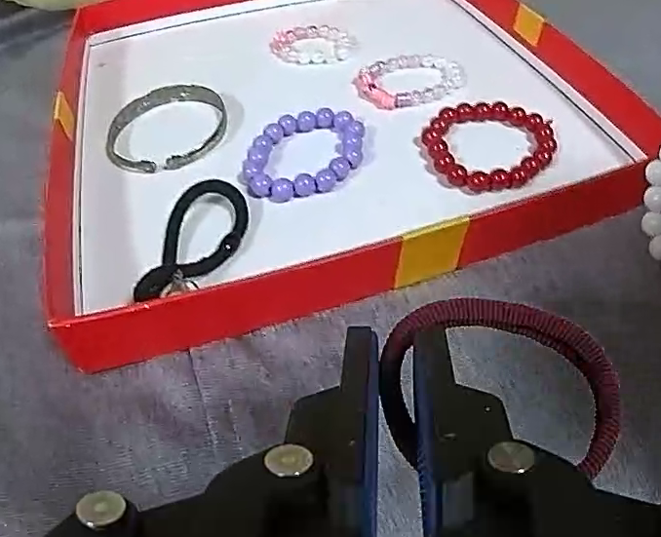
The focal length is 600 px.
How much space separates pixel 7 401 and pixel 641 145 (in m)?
0.30

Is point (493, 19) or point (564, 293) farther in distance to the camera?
point (493, 19)

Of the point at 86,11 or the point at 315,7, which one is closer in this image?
the point at 86,11

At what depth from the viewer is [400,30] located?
1.161ft

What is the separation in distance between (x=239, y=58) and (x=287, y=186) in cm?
13.0

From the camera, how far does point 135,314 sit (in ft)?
0.62

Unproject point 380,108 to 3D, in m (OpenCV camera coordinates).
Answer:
(0.025, -0.081, 0.294)

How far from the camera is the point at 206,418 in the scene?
0.19 m

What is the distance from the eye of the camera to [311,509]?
81 mm

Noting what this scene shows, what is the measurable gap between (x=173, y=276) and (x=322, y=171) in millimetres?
80

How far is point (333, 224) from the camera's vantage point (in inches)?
9.57

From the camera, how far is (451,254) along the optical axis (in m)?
0.22

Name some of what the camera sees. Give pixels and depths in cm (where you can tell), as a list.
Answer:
- red tray (231, 316): 20.4 cm
- red bead bracelet (489, 145)
- purple bead bracelet (304, 155)
- dark red hair band (519, 369)
- black hair tie (197, 238)
- silver bangle (170, 128)

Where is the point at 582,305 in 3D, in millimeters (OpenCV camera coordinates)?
(94, 16, 211)

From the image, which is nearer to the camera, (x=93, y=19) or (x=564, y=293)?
(x=564, y=293)

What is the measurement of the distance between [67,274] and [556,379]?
18.4 centimetres

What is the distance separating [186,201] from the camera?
24.4 centimetres

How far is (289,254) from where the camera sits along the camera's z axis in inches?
9.22
